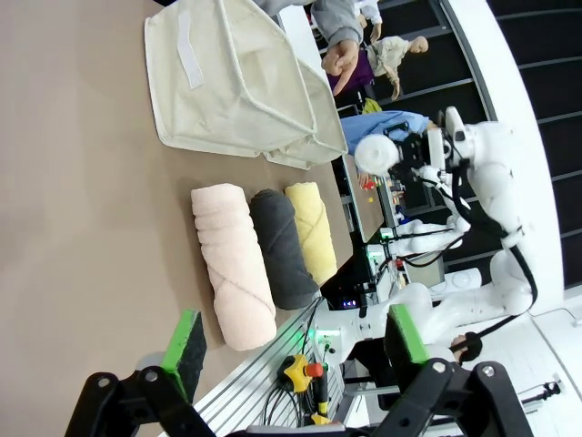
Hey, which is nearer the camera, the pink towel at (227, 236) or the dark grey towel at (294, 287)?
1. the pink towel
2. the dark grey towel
1
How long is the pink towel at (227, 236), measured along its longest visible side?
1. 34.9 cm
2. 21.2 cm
2
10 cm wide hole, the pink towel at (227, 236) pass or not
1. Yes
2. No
1
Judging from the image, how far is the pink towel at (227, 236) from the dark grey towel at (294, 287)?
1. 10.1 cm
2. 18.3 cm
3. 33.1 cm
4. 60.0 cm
2
